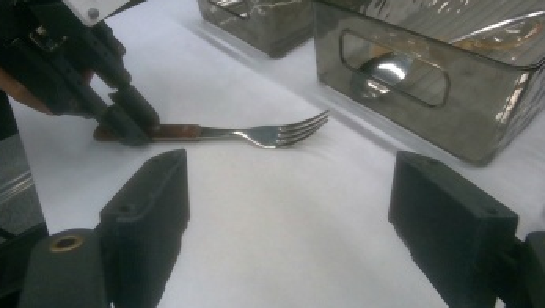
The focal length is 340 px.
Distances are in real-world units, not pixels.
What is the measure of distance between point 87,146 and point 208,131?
0.372 feet

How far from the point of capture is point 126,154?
279mm

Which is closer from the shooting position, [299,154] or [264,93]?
[299,154]

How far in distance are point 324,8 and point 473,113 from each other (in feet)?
0.394

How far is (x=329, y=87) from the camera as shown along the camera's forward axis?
11.72 inches

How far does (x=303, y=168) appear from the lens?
0.242 m

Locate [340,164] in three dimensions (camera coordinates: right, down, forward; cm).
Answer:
(4.7, 0.7, 24.0)

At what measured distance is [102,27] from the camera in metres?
0.255

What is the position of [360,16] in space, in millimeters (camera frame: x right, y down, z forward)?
(56, -88, 220)

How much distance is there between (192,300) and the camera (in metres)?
0.191

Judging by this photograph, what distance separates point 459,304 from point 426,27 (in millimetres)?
316

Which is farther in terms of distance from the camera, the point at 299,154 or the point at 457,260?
the point at 299,154

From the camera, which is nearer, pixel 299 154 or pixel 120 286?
pixel 120 286

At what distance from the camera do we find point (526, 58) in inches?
11.02

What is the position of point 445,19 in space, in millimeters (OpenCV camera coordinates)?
(167, -130, 335)

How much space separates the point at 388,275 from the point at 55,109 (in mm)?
234

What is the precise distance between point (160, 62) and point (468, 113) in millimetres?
299

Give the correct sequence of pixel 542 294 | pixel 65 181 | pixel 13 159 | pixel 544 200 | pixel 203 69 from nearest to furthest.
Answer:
1. pixel 542 294
2. pixel 544 200
3. pixel 65 181
4. pixel 203 69
5. pixel 13 159

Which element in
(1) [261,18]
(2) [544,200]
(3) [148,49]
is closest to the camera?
(2) [544,200]

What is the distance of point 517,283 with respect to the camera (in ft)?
0.220

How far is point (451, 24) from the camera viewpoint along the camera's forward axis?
328 mm

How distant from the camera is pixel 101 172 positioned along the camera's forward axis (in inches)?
10.64

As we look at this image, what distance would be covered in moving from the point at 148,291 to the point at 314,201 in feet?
0.532
